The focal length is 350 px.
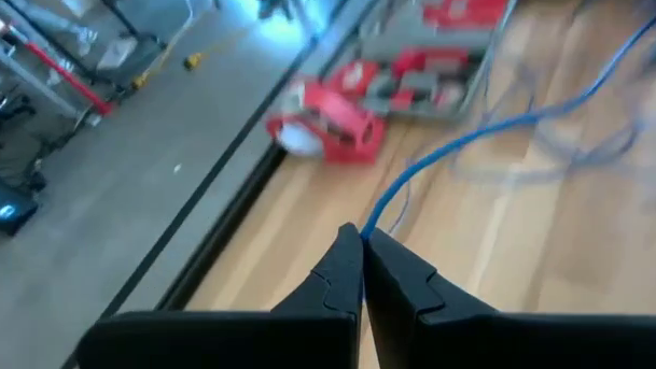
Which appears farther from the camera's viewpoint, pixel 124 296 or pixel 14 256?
pixel 14 256

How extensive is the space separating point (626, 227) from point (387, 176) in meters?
0.213

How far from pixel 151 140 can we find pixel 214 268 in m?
2.065

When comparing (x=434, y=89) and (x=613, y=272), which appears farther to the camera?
(x=434, y=89)

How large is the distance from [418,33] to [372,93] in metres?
0.119

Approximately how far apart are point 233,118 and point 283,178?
1685mm

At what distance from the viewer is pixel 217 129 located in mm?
2006

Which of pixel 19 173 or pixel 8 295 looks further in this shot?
pixel 19 173

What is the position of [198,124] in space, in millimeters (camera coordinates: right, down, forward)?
(-787, -367, 2111)

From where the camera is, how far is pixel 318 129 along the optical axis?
1.275 feet

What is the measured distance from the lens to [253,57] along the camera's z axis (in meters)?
2.349

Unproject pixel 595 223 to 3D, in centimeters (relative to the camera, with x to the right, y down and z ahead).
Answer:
(22.4, 3.3, 29.1)

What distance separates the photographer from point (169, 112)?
7.570 feet

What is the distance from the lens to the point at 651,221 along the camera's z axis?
27.8 cm

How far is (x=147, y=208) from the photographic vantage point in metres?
1.809

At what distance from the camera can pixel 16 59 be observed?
2.501 metres

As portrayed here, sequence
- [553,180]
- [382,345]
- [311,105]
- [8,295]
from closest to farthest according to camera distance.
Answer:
1. [382,345]
2. [553,180]
3. [311,105]
4. [8,295]

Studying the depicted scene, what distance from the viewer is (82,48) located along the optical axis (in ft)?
10.212

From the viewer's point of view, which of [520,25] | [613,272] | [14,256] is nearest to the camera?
[613,272]

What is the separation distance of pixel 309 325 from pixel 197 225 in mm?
1696

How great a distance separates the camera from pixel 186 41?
2893mm

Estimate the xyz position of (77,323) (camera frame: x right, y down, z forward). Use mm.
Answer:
(-1112, 615, 1507)

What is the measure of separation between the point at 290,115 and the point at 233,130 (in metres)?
1.655
